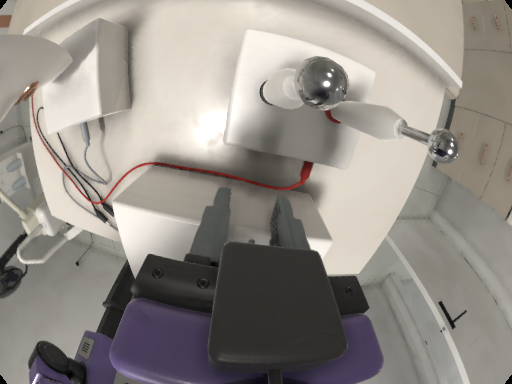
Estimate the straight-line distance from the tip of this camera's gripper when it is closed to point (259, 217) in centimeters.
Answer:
4.7

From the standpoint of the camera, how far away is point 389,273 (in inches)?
69.53

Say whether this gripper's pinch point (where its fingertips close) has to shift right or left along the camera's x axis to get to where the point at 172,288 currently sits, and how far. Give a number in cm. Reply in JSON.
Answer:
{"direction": "left", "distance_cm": 2.6}

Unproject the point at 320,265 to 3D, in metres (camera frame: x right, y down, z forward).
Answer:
(0.019, 0.022, 0.051)

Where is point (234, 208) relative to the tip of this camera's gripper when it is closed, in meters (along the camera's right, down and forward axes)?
(-0.020, 0.006, 0.049)

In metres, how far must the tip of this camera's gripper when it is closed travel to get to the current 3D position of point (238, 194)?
0.080

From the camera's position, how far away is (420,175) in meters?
1.153

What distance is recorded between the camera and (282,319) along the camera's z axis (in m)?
0.035

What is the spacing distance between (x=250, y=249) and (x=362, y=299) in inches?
2.24

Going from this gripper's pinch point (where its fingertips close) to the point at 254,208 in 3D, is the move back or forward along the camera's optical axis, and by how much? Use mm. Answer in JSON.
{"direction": "forward", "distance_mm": 58}

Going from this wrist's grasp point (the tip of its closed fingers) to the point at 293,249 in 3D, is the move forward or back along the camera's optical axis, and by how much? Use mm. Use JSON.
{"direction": "back", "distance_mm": 102}

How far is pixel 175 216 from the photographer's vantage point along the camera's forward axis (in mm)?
172

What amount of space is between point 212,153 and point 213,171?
0.025 m

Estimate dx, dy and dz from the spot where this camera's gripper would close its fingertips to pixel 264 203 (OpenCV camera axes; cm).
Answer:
(1.4, 0.2, 7.2)

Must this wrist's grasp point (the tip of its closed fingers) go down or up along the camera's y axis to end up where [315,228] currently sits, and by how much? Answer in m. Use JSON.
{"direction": "down", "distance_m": 0.030}

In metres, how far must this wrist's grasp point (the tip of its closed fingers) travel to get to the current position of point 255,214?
0.049

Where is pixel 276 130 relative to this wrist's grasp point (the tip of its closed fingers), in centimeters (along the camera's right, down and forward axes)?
(2.3, -7.0, 1.5)

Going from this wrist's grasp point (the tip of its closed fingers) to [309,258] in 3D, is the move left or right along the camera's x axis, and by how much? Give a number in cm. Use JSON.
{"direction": "right", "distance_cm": 2.0}

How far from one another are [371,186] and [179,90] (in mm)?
331

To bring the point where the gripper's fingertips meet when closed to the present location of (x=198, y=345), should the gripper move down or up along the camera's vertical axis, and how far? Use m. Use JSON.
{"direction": "down", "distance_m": 0.032}
